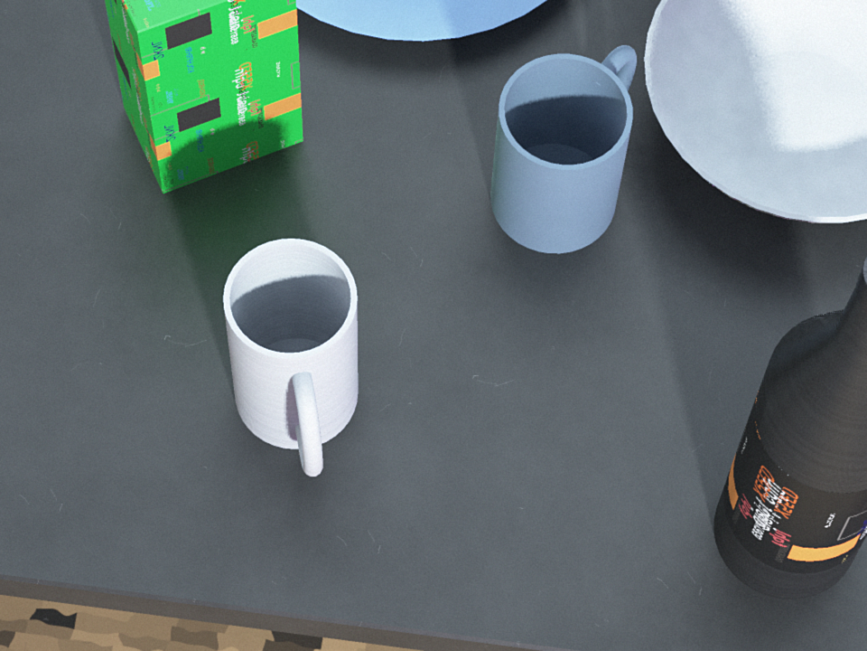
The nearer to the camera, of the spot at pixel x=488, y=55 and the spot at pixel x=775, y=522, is the spot at pixel x=775, y=522.
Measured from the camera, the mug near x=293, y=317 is 4 feet away.
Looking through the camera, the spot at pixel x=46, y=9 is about 5 feet away.
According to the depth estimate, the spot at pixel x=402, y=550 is 4 feet from the camera.
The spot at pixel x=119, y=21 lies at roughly 4 feet from the camera.
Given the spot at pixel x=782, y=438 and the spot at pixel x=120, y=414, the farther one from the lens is the spot at pixel x=120, y=414.
